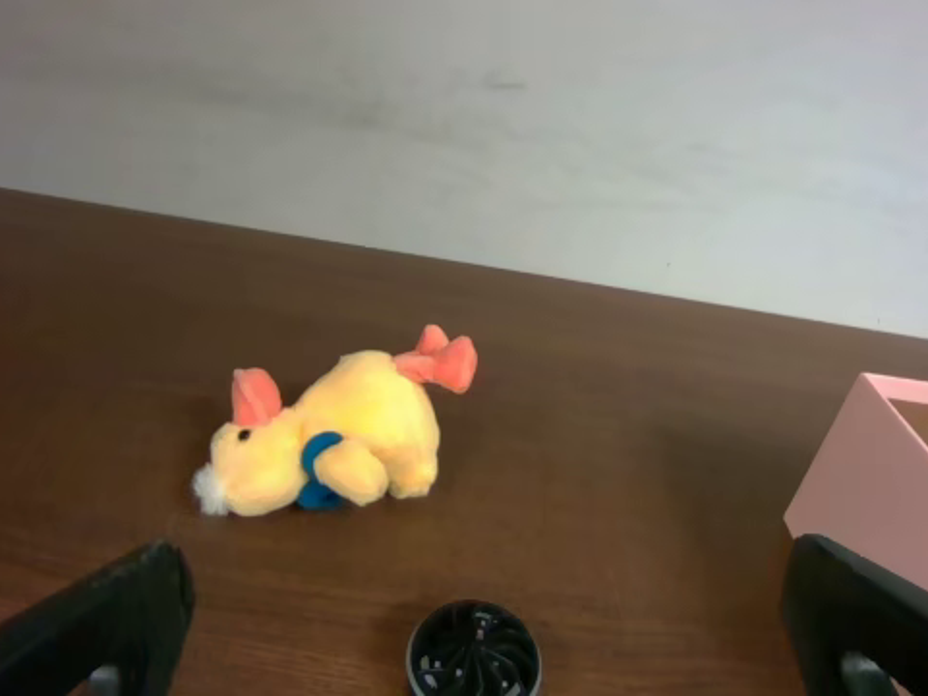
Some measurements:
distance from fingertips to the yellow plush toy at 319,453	222 mm
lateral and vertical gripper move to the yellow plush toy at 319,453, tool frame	82 mm left; 105 mm down
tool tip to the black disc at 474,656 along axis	91 mm
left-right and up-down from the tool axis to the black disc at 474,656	6 mm left; 136 mm down
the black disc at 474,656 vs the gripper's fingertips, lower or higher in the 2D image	lower
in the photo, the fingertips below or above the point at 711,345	below
